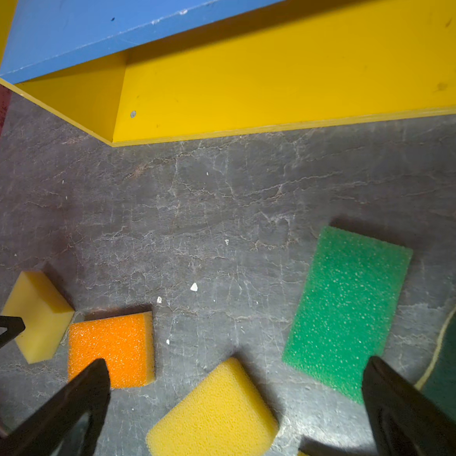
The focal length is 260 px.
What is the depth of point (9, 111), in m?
0.528
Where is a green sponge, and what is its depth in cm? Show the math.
Position in the image: (348, 310)
Endpoints: (322, 383), (369, 237)
Size in pixels = sqrt((369 - 322)^2 + (383 - 237)^2) = 153 px
Physical size ≈ 11.2 cm
Distance from the camera = focal length * physical size / size in pixels = 260 * 11.2 / 153 = 19.0 cm
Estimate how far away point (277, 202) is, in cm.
26.3
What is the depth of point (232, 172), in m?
0.291
